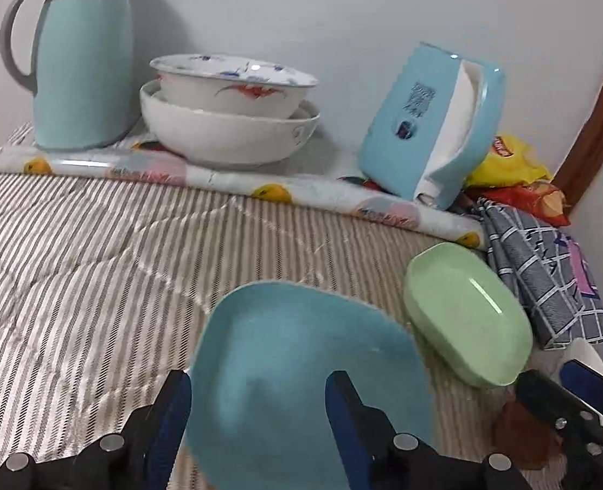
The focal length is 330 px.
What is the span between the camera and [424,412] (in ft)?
0.56

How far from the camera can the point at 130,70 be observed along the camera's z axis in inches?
12.30

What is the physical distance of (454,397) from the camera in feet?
0.74

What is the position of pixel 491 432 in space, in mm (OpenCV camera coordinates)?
(165, 145, 212)

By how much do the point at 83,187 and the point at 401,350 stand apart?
31.4 centimetres

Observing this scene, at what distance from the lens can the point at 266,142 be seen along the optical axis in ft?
0.96

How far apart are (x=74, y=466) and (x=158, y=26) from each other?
0.47m

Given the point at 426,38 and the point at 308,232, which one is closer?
the point at 308,232

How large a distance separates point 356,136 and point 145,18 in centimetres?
35.1

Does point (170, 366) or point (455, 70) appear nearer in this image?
point (170, 366)

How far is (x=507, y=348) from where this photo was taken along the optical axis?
273mm

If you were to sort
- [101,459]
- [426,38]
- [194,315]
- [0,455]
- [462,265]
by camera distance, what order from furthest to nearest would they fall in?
[426,38] → [462,265] → [194,315] → [0,455] → [101,459]

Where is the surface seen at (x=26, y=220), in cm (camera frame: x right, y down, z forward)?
(-23.9, -3.2, 22.1)

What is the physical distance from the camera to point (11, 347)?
5.80 inches

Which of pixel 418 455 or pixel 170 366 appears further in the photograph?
pixel 170 366

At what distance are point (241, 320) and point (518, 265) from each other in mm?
315

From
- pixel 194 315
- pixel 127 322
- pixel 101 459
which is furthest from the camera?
pixel 194 315

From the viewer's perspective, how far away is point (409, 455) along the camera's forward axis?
0.223ft

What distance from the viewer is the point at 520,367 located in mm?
233

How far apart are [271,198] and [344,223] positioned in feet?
0.26

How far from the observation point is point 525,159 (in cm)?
43.2

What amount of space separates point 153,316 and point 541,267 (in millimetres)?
390

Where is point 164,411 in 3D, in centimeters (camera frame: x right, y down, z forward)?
(-3.9, 4.7, 8.1)
